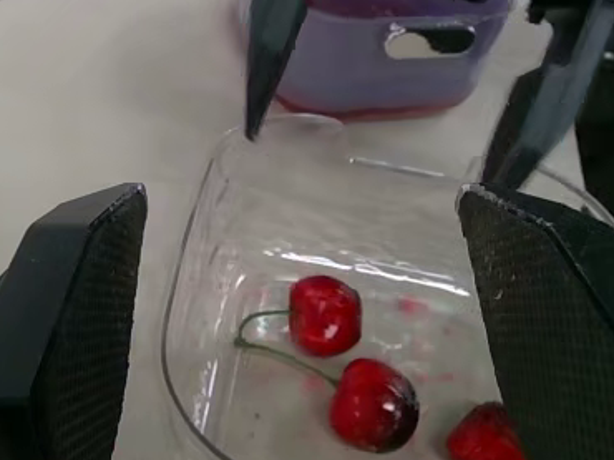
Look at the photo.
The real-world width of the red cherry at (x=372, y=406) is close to 1.2 inches.
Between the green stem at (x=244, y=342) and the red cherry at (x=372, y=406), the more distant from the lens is the green stem.
